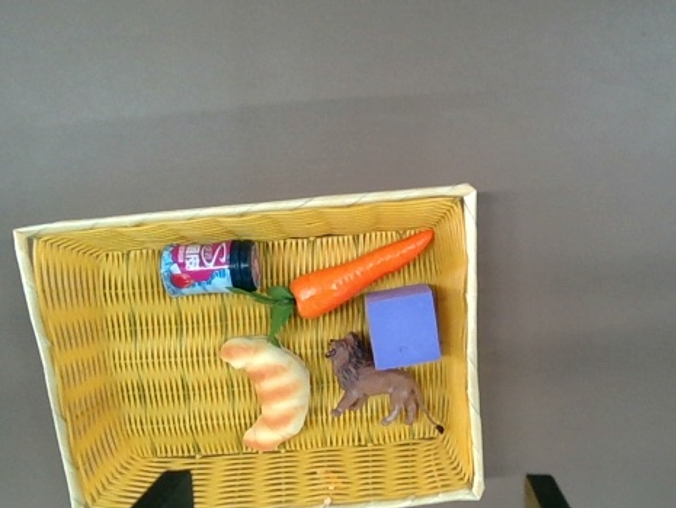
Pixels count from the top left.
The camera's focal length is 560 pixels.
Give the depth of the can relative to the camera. 49.1 centimetres
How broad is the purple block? 5.9 centimetres
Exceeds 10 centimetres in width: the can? no
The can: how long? 8.3 centimetres
